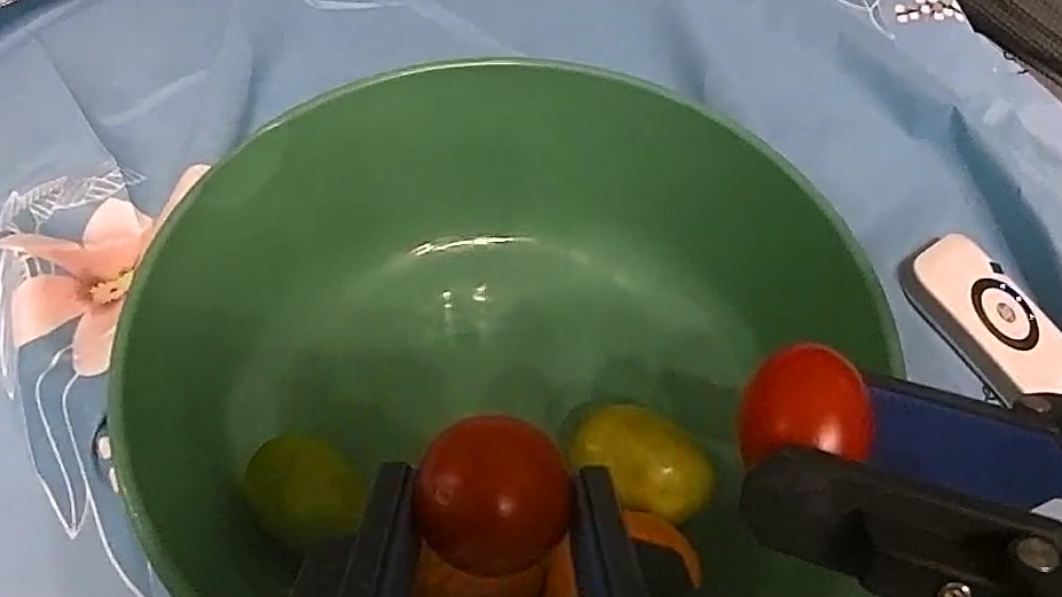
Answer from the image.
The red tomato @ (490, 479) sits 11 centimeters from the camera.
The yellow fruit @ (657, 469) sits 19 centimeters from the camera.
